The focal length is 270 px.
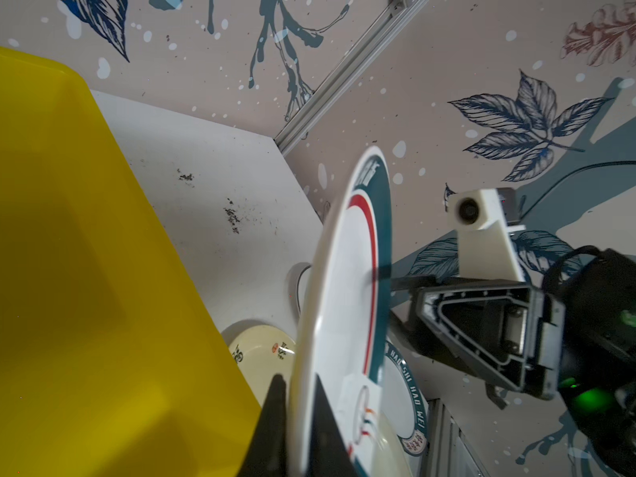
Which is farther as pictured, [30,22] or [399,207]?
[399,207]

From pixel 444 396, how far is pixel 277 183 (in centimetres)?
60.8

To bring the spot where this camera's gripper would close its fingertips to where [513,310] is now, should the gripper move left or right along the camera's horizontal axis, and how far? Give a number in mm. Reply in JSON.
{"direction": "right", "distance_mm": 139}

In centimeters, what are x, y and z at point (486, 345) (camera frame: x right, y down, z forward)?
(11.1, 6.6, 19.2)

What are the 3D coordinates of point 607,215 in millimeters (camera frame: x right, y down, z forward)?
(470, -36, 485)

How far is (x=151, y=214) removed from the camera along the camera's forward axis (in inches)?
7.95

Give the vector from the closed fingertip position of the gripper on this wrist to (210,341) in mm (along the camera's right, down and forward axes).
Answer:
(-71, 23, 100)

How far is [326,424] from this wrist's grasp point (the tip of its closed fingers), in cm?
2.6

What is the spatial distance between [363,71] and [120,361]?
690 millimetres

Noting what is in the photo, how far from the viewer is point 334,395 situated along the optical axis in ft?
0.444

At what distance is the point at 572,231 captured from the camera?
0.507m

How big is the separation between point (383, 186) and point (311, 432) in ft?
0.428

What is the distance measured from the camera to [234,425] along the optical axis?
19.6 centimetres

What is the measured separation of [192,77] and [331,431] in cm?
53.9

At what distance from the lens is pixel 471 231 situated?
0.240m

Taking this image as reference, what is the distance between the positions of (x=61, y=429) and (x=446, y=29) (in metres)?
0.773

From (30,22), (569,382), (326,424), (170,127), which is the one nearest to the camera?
(326,424)

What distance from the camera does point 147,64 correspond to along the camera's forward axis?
383mm

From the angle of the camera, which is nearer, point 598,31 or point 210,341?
point 210,341

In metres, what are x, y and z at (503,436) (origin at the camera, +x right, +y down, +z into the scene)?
(0.391, 0.395, 0.622)

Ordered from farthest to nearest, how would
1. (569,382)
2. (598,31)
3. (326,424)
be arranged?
(598,31) → (569,382) → (326,424)

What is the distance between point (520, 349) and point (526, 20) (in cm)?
57.2

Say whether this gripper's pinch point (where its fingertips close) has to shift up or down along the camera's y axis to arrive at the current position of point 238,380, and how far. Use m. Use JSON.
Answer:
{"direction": "down", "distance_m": 0.050}

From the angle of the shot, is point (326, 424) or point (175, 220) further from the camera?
point (175, 220)

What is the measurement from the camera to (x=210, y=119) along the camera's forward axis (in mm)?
546

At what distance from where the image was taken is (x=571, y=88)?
0.481 metres

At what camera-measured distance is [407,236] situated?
2.107ft
